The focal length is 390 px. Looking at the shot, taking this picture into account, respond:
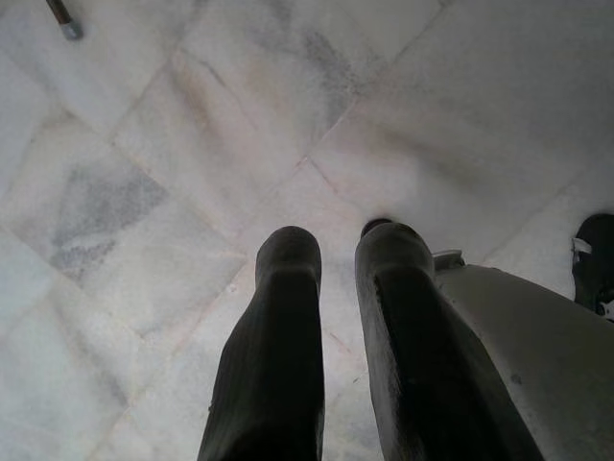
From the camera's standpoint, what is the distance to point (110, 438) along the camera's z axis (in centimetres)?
68.8

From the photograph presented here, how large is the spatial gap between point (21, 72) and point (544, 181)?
0.816 meters

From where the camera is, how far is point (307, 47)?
568 mm

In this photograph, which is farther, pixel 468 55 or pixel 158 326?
pixel 158 326

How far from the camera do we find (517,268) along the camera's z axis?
571mm

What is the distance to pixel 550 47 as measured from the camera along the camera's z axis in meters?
0.540

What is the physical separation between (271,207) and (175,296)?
220 mm

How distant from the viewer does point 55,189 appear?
64.0cm

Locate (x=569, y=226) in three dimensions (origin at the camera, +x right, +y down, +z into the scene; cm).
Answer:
(37.3, -0.5, 55.8)

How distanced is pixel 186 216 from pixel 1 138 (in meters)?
0.336

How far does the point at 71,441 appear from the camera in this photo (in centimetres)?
69.9

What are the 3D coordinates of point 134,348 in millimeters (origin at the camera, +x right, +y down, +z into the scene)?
(-298, 201, 661)

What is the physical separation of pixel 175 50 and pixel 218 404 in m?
0.630

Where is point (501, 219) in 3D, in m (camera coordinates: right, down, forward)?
(0.278, -0.015, 0.566)

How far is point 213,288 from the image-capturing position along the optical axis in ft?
2.066

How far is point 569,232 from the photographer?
1.834 ft

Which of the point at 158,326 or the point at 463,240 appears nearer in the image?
the point at 463,240

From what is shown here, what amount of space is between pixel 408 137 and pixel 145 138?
40.3cm

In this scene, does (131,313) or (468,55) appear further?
(131,313)

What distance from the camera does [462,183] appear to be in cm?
56.5

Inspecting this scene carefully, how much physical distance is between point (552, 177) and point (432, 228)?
0.598 feet
